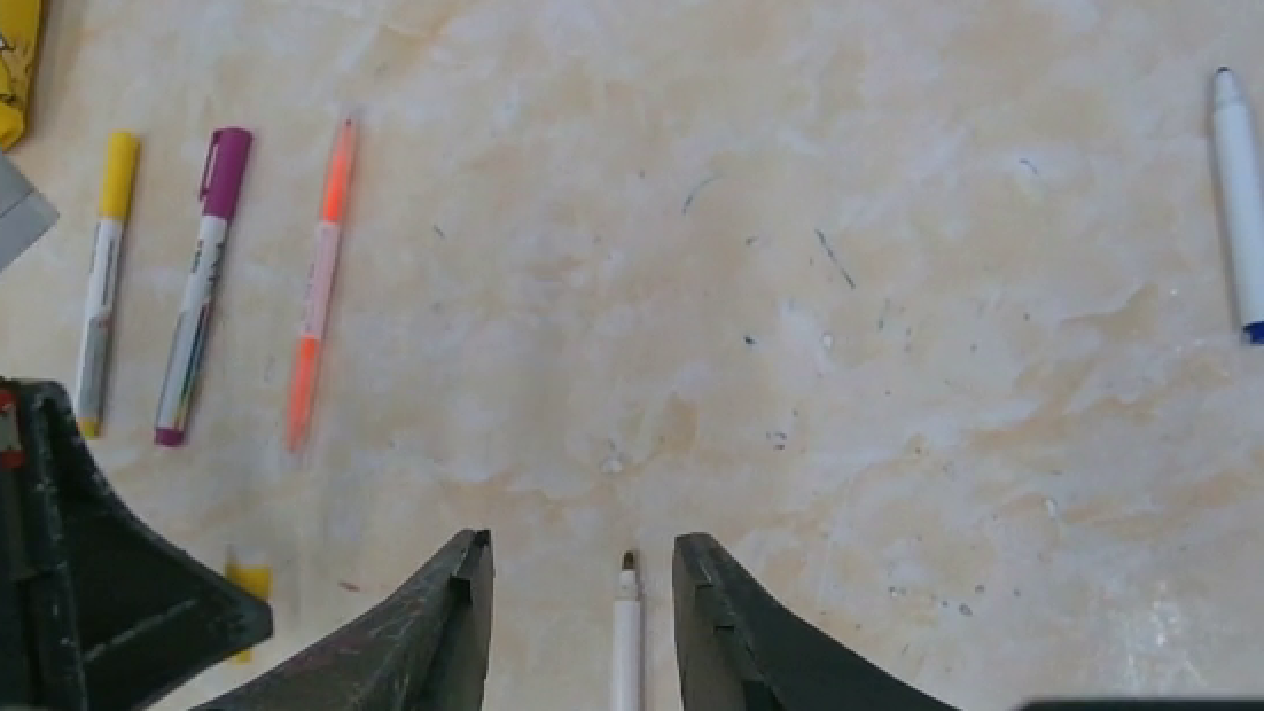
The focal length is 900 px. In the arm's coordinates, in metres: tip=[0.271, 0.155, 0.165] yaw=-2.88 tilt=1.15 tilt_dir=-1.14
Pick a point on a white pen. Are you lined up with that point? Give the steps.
White pen: pixel (1237, 154)
Spot straight below the gripper: (756, 610)
Offset right in the image ≈ 0.149 m
Offset up in the image ≈ 0.127 m
Image right, in the arm's axes = (cos(yaw), sin(yaw)) = (cos(-2.88), sin(-2.88)) = (-0.966, -0.259)
Image up, in the arm's axes = (-sin(yaw), cos(yaw)) = (0.259, -0.966)
Move = offset right × image right + offset up × image up = 0.149 × (-0.966, -0.259) + 0.127 × (0.259, -0.966) = (-0.111, -0.161) m
Goal = tip + move = (0.271, 0.155) + (-0.111, -0.161) = (0.160, -0.006) m
Length of the move = √((-0.111)² + (-0.161)²) = 0.196 m
Lined up (within 0.02 m)? 0.196 ≥ 0.02, so no
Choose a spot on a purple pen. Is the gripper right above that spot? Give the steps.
Purple pen: pixel (228, 154)
Spot straight below the gripper: (756, 610)
Offset right in the image ≈ -0.215 m
Offset up in the image ≈ 0.194 m
Image right, in the arm's axes = (cos(yaw), sin(yaw)) = (cos(-2.88), sin(-2.88)) = (-0.966, -0.259)
Image up, in the arm's axes = (-sin(yaw), cos(yaw)) = (0.259, -0.966)
Move = offset right × image right + offset up × image up = -0.215 × (-0.966, -0.259) + 0.194 × (0.259, -0.966) = (0.258, -0.132) m
Goal = tip + move = (0.271, 0.155) + (0.258, -0.132) = (0.529, 0.023) m
Length of the move = √(0.258² + (-0.132)²) = 0.290 m
Lined up (within 0.02 m)? 0.290 ≥ 0.02, so no
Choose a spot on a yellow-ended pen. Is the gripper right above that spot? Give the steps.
Yellow-ended pen: pixel (120, 143)
Spot straight below the gripper: (756, 610)
Offset right in the image ≈ -0.278 m
Offset up in the image ≈ 0.212 m
Image right, in the arm's axes = (cos(yaw), sin(yaw)) = (cos(-2.88), sin(-2.88)) = (-0.966, -0.259)
Image up, in the arm's axes = (-sin(yaw), cos(yaw)) = (0.259, -0.966)
Move = offset right × image right + offset up × image up = -0.278 × (-0.966, -0.259) + 0.212 × (0.259, -0.966) = (0.323, -0.133) m
Goal = tip + move = (0.271, 0.155) + (0.323, -0.133) = (0.594, 0.022) m
Length of the move = √(0.323² + (-0.133)²) = 0.349 m
Lined up (within 0.02 m)? 0.349 ≥ 0.02, so no
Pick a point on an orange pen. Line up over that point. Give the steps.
Orange pen: pixel (340, 166)
Spot straight below the gripper: (756, 610)
Offset right in the image ≈ -0.161 m
Offset up in the image ≈ 0.181 m
Image right, in the arm's axes = (cos(yaw), sin(yaw)) = (cos(-2.88), sin(-2.88)) = (-0.966, -0.259)
Image up, in the arm's axes = (-sin(yaw), cos(yaw)) = (0.259, -0.966)
Move = offset right × image right + offset up × image up = -0.161 × (-0.966, -0.259) + 0.181 × (0.259, -0.966) = (0.202, -0.133) m
Goal = tip + move = (0.271, 0.155) + (0.202, -0.133) = (0.473, 0.022) m
Length of the move = √(0.202² + (-0.133)²) = 0.242 m
Lined up to begin with (within 0.02 m)? 0.242 ≥ 0.02, so no
